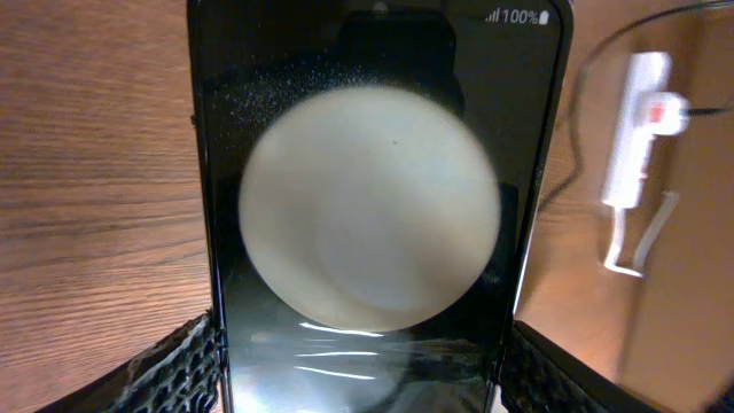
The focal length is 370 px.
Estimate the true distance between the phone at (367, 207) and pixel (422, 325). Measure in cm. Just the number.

3.3

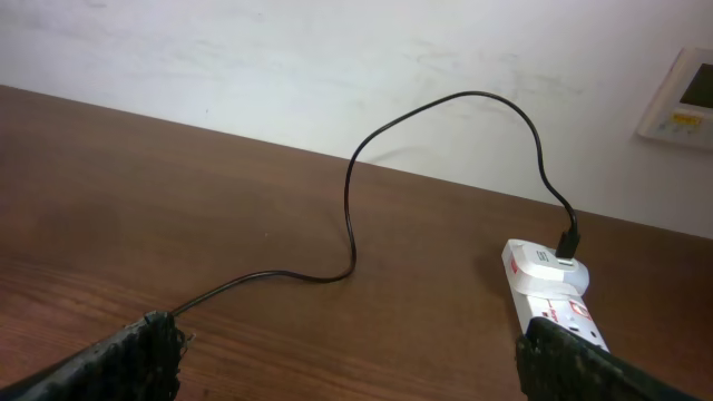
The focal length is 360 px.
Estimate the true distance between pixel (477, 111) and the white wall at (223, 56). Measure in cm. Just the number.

42.3

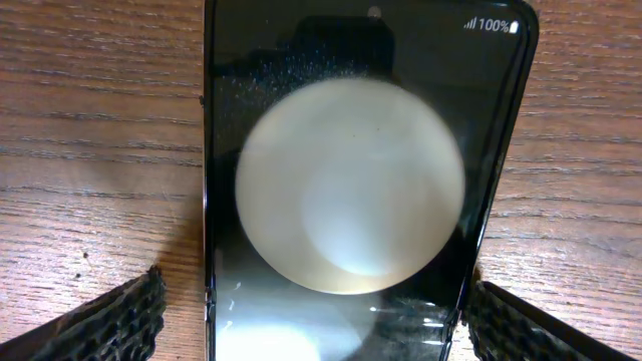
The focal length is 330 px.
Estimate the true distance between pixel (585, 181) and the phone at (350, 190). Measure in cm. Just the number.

6.5

